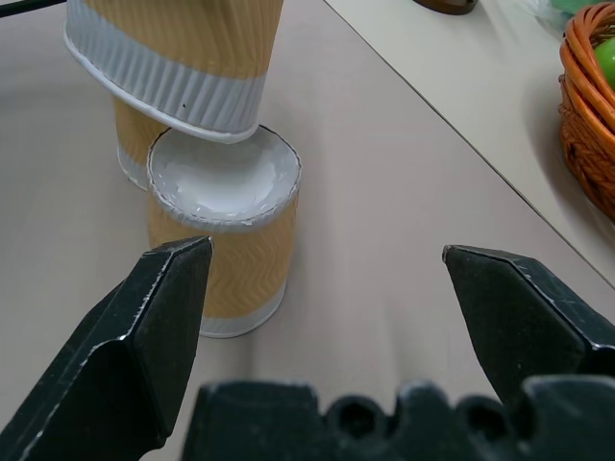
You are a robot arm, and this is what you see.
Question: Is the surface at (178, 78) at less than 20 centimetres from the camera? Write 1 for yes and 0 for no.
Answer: 1

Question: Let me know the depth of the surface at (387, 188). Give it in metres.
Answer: 0.264 metres from the camera.

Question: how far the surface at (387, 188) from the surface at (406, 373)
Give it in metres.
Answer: The distance is about 0.124 metres.

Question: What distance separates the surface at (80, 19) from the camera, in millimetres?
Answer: The surface at (80, 19) sits about 126 millimetres away.

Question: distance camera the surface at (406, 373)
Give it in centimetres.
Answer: Maybe 19.3 centimetres.

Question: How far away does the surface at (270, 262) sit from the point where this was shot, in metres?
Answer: Roughly 0.153 metres.

